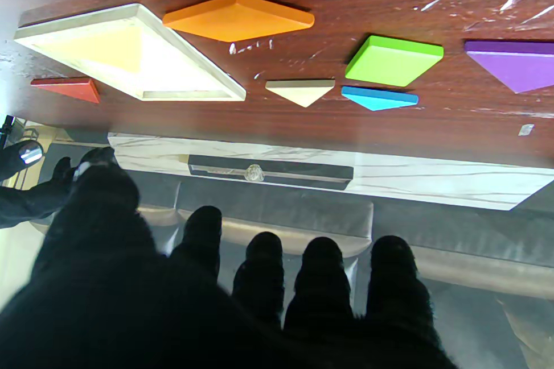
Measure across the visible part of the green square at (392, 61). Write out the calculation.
Actual size ≈ 5.0 cm
Edge pixels: (355, 56), (429, 67)
Apparent size = √((429 − 355)² + (67 − 56)²) = 75 px
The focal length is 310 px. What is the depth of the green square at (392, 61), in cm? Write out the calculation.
Distance from the camera = focal length × actual size / apparent size = 310 × 5.0 / 75 = 20.7 cm
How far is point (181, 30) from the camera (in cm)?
21.5
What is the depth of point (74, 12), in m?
0.224
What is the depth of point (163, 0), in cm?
19.6
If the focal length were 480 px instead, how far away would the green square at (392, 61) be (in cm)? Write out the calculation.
Distance from the camera = focal length × actual size / apparent size = 480 × 5.0 / 75 = 32.0 cm
